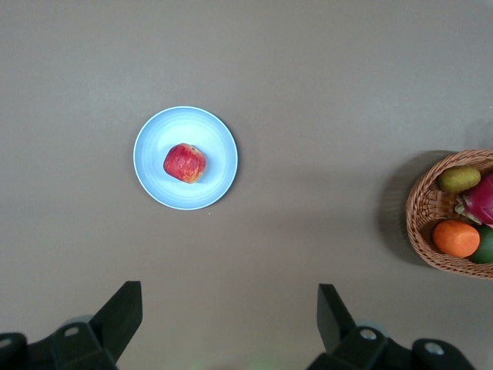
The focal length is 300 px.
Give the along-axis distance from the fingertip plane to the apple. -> Roughly 14.4 inches ahead of the tips.
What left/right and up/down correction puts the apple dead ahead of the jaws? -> Move 4.1 inches to the left and 2.8 inches up.
